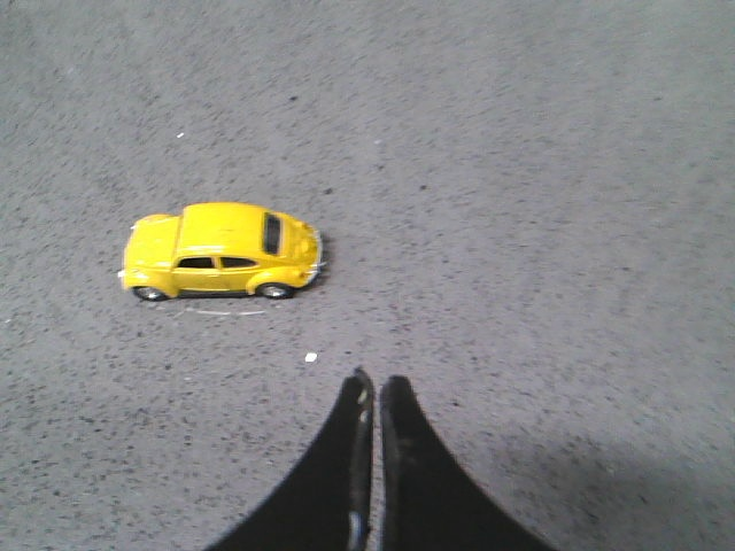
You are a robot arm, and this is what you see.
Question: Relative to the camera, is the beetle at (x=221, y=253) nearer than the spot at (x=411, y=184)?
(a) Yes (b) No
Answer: (a)

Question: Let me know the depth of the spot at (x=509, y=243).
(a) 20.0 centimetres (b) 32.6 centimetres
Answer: (b)

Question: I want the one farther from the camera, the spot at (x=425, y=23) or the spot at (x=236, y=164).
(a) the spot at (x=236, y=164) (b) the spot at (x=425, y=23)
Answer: (b)

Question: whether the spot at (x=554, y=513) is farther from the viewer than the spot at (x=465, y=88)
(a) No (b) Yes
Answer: (a)

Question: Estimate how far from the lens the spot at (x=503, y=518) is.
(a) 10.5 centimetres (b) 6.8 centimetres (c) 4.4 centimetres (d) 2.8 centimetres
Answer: (b)

